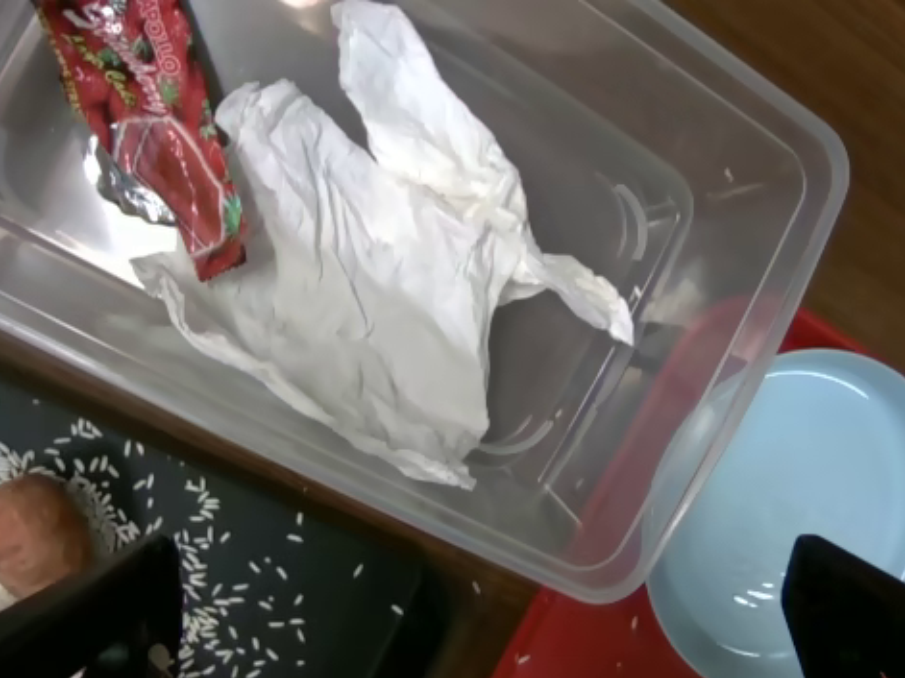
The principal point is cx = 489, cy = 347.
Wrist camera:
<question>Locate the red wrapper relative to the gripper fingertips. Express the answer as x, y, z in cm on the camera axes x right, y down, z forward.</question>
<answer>(-14.8, -16.0, 15.7)</answer>
